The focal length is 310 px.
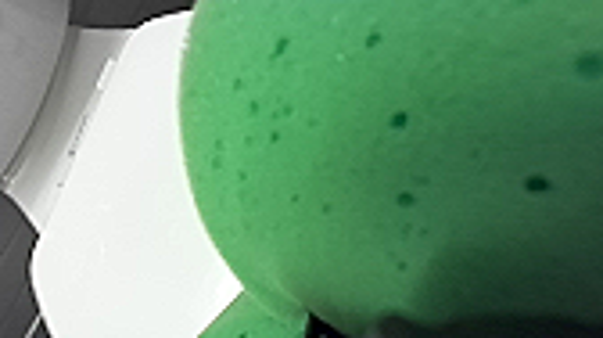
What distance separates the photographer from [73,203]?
322 mm

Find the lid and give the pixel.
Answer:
(127, 199)

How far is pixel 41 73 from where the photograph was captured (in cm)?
36.0

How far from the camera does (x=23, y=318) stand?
0.757 meters

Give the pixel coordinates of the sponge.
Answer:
(403, 152)

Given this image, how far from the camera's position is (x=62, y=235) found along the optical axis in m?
0.321

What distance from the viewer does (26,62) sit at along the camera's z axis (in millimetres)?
348
